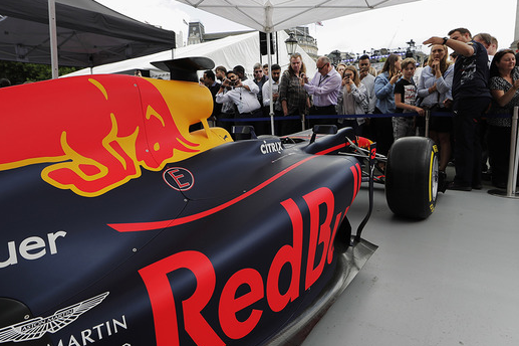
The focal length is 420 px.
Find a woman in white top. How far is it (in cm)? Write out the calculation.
Position in the image: (438, 102)
Edge pixels: (435, 43), (443, 184)
Size in the image = √((443 - 435)² + (184 - 43)²) = 141 px
Real size ≈ 163.7 cm
Depth = focal length × real size / size in the image = 420 × 163.7 / 141 = 487.6 cm
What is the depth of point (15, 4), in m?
4.908
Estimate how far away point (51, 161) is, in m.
1.751
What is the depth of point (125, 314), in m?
1.554
